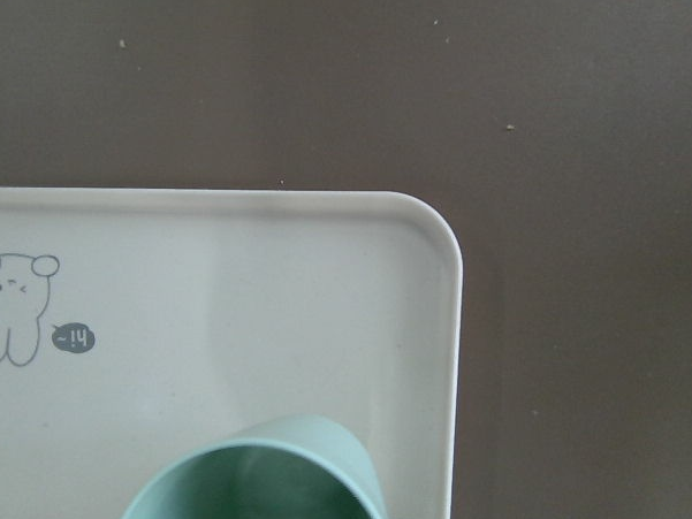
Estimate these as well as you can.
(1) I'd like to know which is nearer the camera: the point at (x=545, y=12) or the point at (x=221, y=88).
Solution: point at (x=545, y=12)
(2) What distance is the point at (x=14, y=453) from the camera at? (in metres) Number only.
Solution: 0.290
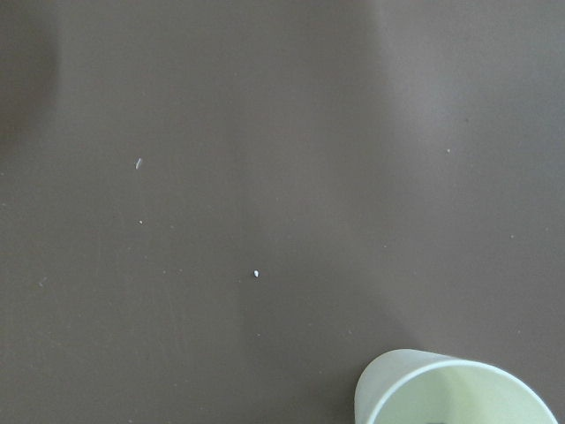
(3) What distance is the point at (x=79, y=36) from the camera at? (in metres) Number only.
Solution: 0.271
